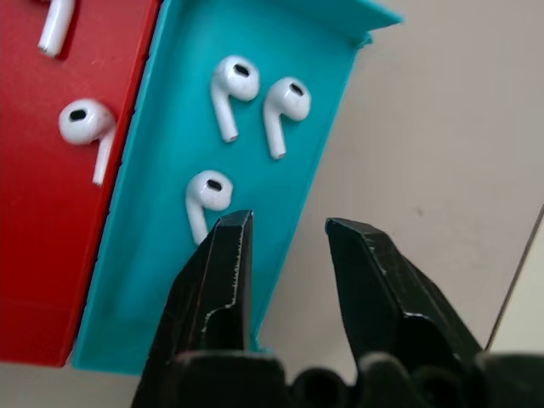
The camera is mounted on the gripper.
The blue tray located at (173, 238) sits 5 inches from the camera.
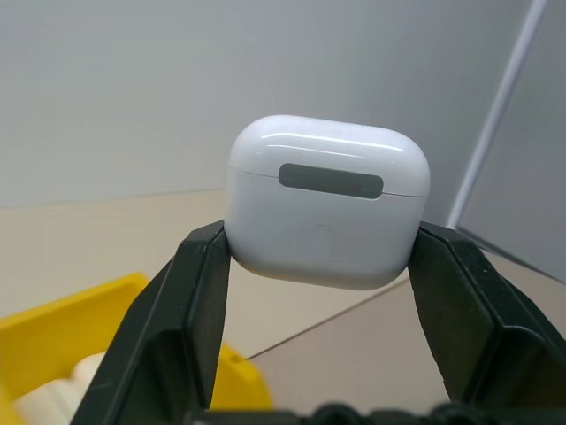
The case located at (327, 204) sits 3 inches from the camera.
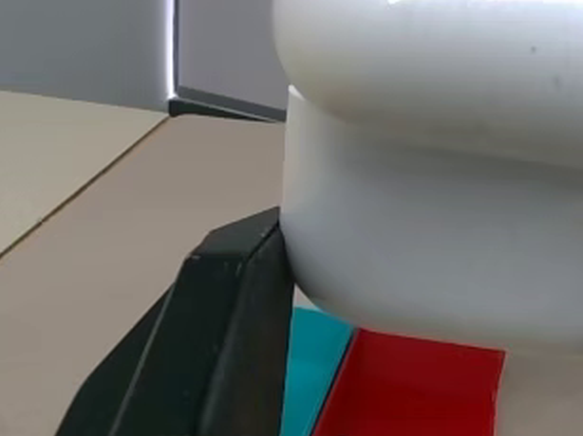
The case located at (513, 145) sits 3 inches from the camera.
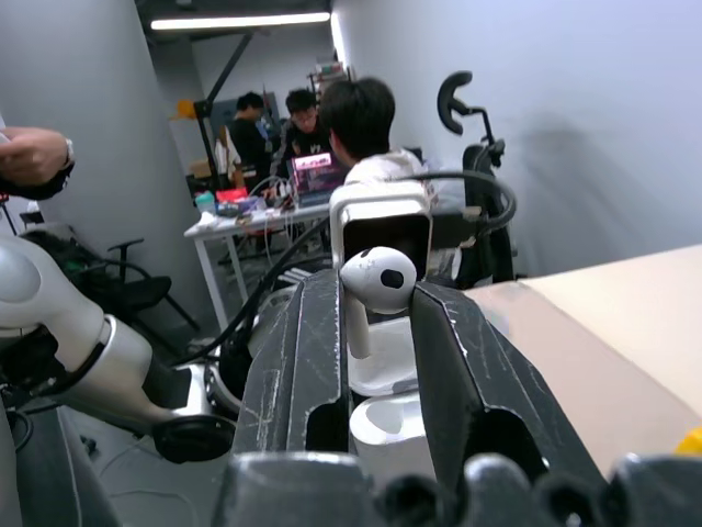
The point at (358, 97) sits 42 inches from the camera.
